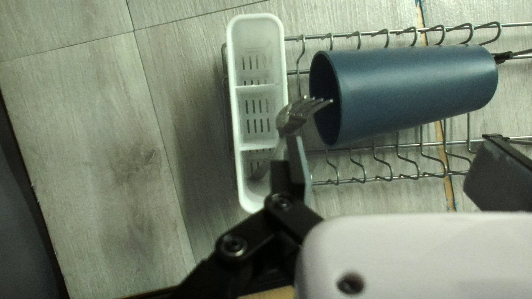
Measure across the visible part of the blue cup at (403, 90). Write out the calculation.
Actual size ≈ 7.1 cm
Opposite edges: (402, 47), (405, 128)
Size in pixels = √((405 − 402)² + (128 − 47)²) = 81 px
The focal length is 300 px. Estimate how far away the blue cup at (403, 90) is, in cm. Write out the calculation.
Depth = focal length × actual size / size in pixels = 300 × 7.1 / 81 = 26.3 cm
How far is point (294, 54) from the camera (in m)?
0.34
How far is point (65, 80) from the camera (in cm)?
33.6
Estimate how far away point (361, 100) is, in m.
0.24
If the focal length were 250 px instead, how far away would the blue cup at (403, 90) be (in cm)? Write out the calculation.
Depth = focal length × actual size / size in pixels = 250 × 7.1 / 81 = 21.9 cm
